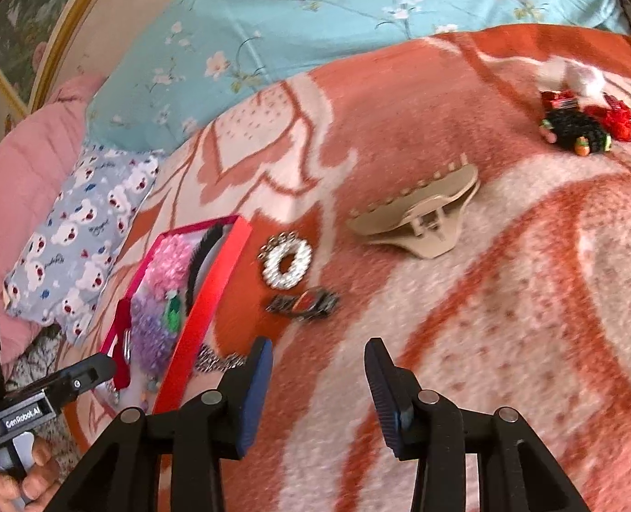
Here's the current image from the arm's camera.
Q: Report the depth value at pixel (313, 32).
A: 0.390 m.
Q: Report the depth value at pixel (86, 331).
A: 0.467 m.
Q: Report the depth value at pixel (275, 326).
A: 0.248 m.
